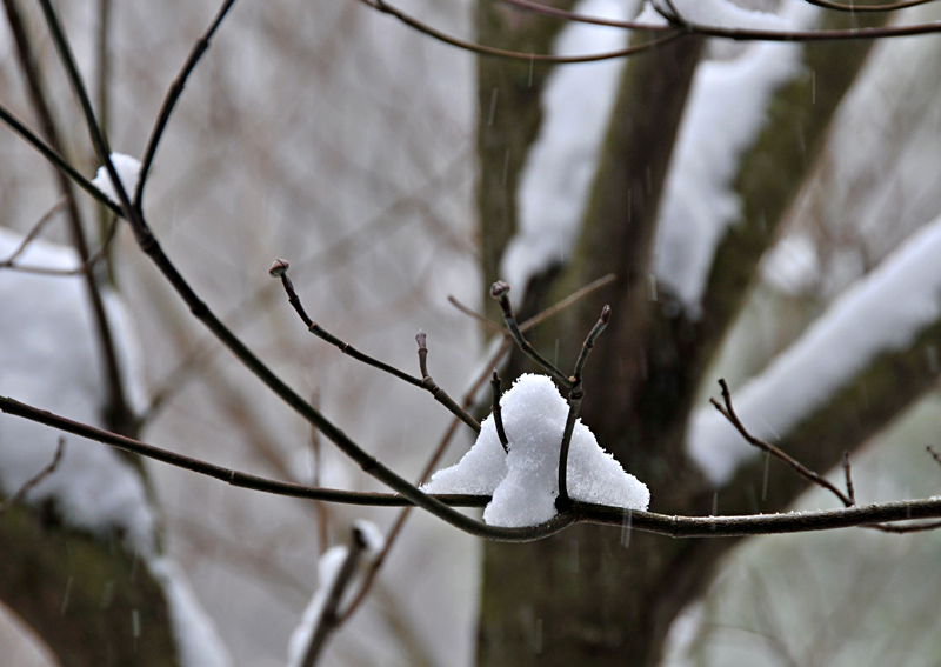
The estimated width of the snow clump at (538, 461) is eight centimetres.
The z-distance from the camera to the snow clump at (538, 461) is thirty-two centimetres.
